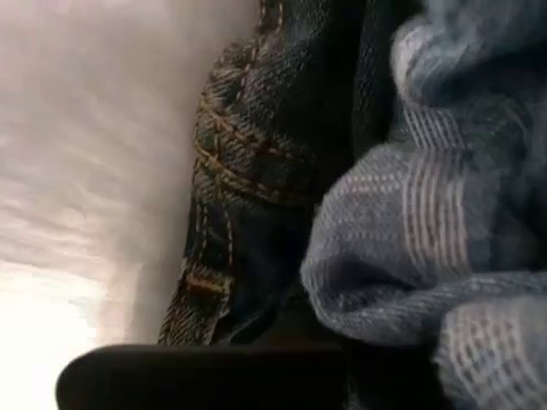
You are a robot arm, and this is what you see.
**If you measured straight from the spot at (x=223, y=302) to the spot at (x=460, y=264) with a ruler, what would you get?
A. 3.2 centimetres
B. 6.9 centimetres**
B

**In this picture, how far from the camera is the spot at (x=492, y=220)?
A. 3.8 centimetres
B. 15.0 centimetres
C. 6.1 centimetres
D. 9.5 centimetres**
C

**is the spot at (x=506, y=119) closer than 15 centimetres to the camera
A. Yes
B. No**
A

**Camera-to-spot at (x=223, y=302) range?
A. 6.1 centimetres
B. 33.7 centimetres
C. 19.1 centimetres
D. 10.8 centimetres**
D

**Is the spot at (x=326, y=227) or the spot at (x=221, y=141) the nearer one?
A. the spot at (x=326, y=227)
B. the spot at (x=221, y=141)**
A

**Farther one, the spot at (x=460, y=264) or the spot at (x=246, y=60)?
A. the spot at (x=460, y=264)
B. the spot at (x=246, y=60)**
B

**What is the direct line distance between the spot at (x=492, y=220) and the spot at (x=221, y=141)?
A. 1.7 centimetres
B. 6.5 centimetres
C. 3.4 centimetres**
B

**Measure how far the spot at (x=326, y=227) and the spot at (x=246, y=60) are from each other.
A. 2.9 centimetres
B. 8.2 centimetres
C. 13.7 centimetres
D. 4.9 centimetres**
D

